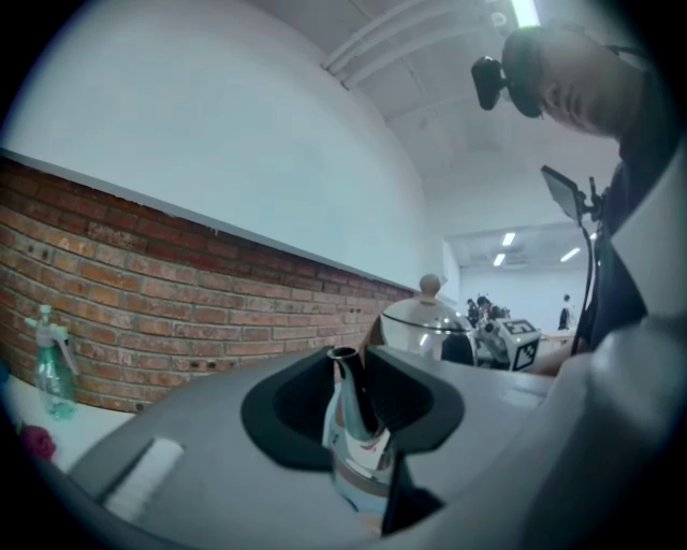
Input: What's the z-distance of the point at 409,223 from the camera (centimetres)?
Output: It's about 140.5 centimetres away.
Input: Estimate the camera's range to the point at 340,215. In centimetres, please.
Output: Approximately 70.8 centimetres.
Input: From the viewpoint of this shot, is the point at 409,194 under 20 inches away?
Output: nope
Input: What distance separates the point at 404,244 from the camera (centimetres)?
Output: The depth is 126.9 centimetres.
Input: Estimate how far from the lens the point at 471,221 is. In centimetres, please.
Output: I'd estimate 158.0 centimetres.
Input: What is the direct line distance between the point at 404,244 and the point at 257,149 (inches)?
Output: roughly 45.9 inches
